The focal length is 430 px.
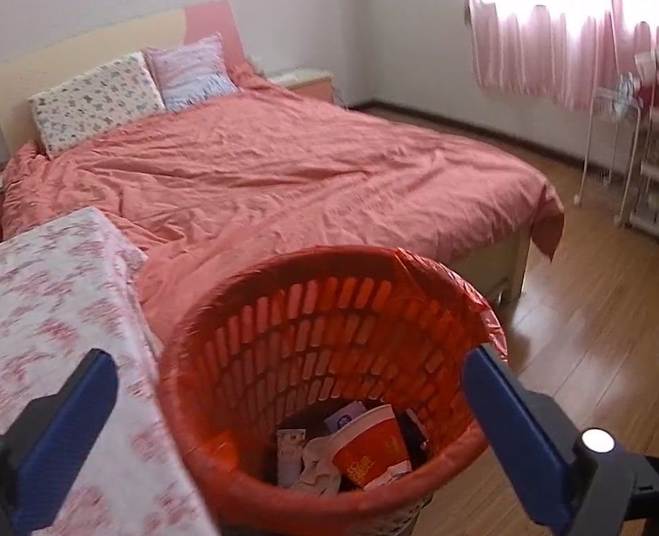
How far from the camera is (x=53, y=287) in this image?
0.414 meters

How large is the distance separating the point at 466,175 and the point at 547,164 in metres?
1.498

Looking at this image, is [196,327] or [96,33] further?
[96,33]

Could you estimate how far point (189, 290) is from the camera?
31.09 inches

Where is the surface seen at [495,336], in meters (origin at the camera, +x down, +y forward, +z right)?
(0.055, 0.322, 0.132)

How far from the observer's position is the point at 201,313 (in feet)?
1.241

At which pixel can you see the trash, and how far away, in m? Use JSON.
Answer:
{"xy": [351, 453], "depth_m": 0.488}

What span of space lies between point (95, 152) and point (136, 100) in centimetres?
42.6

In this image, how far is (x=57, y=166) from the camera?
5.175ft

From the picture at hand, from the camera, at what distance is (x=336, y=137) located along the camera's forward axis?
1.441 metres

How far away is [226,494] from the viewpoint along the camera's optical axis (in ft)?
0.782

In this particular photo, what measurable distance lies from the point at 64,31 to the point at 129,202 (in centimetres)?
146.7

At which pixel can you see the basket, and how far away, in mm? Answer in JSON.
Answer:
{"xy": [330, 313], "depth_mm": 473}

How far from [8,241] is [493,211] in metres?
1.020

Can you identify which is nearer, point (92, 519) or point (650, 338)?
point (92, 519)

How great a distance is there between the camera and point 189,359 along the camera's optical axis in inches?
13.83

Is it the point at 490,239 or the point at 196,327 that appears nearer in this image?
the point at 196,327

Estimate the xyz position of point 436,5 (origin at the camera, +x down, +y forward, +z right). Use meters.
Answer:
(-1.685, 2.368, 0.739)

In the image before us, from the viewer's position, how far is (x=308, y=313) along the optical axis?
18.46 inches
